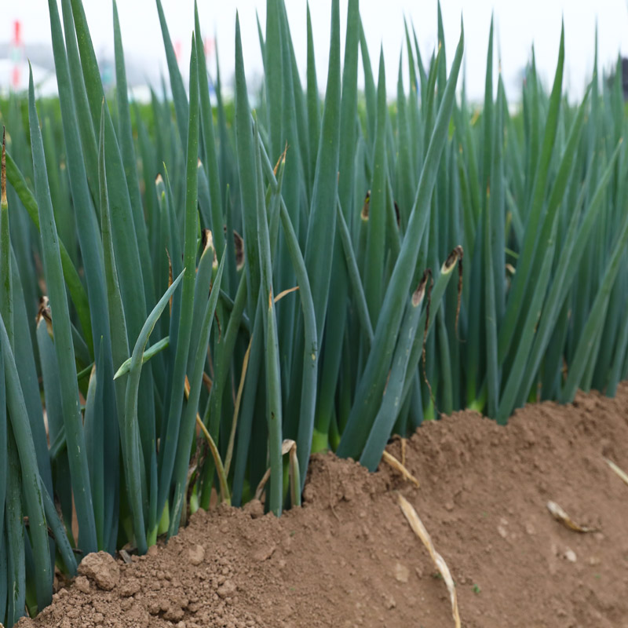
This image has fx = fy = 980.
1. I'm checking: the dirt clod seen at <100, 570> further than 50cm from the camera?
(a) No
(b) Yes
b
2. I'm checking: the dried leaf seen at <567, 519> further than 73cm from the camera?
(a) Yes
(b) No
a
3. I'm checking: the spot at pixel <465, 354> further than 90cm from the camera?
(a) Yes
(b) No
a
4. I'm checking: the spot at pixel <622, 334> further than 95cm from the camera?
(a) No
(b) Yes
b
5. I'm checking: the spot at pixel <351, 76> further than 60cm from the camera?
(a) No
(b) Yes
b
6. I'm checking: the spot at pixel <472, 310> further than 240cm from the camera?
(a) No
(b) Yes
a
